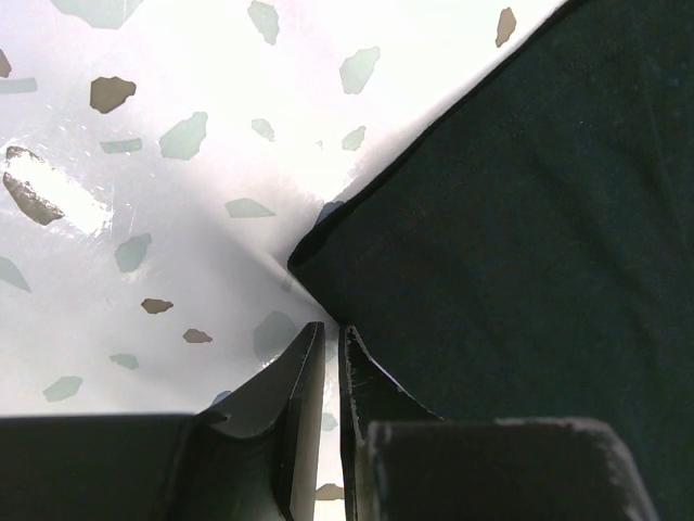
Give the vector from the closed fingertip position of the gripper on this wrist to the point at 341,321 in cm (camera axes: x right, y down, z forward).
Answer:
(0.4, -0.4, 0.3)

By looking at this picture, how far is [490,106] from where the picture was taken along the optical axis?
0.485ft

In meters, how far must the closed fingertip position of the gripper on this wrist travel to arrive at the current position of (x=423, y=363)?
0.04

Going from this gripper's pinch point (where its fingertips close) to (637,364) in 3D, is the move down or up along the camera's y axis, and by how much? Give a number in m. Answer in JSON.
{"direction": "down", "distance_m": 0.024}

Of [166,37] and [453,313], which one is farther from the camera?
[453,313]

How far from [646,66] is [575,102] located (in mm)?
35

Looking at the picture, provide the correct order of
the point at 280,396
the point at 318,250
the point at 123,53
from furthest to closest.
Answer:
the point at 318,250, the point at 123,53, the point at 280,396

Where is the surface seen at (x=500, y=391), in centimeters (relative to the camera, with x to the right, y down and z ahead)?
(6.3, 5.5, 18.1)

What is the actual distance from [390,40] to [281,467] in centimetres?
12.4

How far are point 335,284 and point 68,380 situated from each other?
0.293 ft

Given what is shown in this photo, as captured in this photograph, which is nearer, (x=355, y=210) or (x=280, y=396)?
(x=280, y=396)

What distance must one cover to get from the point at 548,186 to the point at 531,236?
0.02 meters

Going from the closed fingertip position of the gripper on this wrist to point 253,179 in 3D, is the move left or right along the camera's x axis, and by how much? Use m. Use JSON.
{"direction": "left", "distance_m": 0.023}

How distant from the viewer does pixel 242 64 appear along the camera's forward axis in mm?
122

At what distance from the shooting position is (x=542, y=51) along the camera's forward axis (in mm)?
148

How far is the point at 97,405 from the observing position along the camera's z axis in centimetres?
13.5

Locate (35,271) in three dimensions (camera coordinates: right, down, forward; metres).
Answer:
(-0.092, 0.002, 0.120)

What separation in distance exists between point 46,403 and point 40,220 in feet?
0.19

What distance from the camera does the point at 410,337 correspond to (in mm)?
160

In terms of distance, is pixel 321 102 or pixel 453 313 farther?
pixel 453 313

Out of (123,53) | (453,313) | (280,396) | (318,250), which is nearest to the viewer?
(280,396)

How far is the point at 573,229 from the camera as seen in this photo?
0.17 m

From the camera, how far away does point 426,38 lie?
0.14m

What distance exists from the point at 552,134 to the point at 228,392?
0.495 feet

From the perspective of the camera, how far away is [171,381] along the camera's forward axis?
14.1 cm

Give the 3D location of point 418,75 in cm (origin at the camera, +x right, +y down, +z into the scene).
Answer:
(2.1, -6.2, 13.8)

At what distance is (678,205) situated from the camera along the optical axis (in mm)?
183
